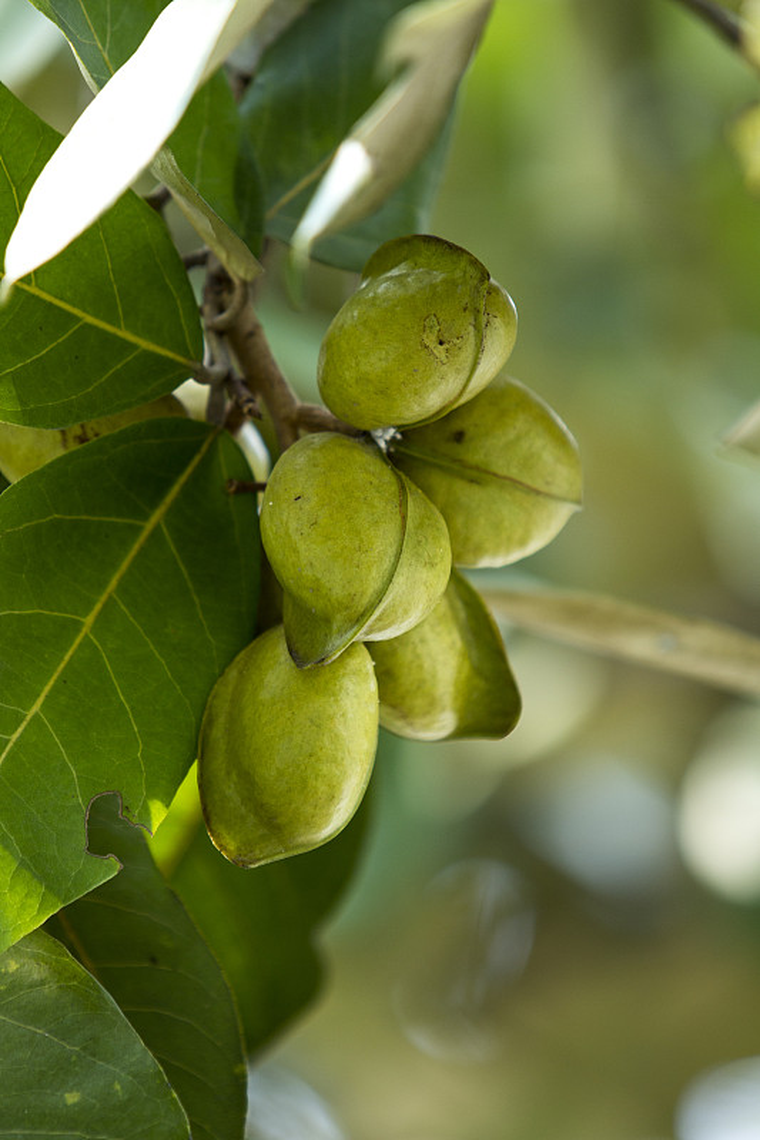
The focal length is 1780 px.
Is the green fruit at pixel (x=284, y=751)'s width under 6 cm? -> yes
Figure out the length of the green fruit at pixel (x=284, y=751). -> approx. 5.3 cm
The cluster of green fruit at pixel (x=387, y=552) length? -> approx. 13.6 cm
